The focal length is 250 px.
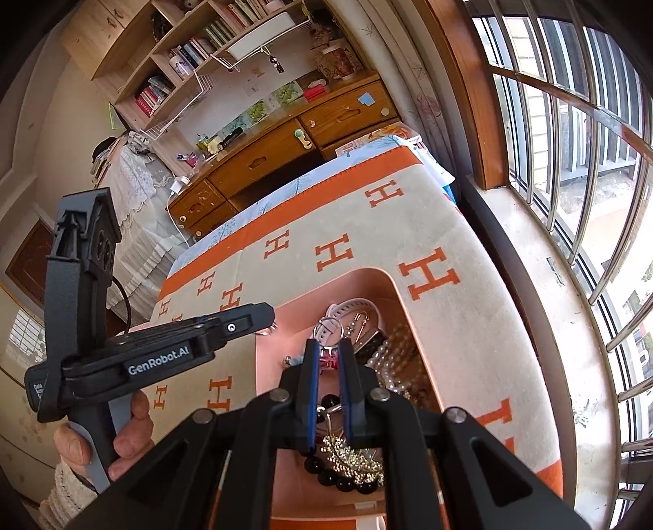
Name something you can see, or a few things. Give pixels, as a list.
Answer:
- small silver ring (272, 326)
- silver hoop (329, 328)

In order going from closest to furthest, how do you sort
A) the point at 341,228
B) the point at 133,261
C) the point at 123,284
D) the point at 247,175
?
the point at 341,228, the point at 247,175, the point at 133,261, the point at 123,284

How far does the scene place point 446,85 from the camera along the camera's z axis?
0.506 m

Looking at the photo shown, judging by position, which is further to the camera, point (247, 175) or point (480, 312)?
point (247, 175)

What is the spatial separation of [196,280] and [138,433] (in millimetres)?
409

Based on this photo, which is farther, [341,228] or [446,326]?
[341,228]

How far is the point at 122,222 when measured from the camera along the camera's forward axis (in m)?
1.136

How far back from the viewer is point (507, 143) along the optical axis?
0.500 metres

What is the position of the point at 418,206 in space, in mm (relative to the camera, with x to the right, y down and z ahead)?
(107, -88, 270)

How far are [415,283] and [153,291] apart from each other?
177.7 cm

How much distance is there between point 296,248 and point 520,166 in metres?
0.752

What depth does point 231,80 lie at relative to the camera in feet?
3.268

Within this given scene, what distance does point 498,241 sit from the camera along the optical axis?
0.625 m

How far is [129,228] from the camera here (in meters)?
1.128

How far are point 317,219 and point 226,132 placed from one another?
4.479 ft

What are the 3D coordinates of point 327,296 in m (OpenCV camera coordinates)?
(0.000, 0.013, 0.218)

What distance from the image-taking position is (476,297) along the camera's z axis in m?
0.179

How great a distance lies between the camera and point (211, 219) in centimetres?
115.4
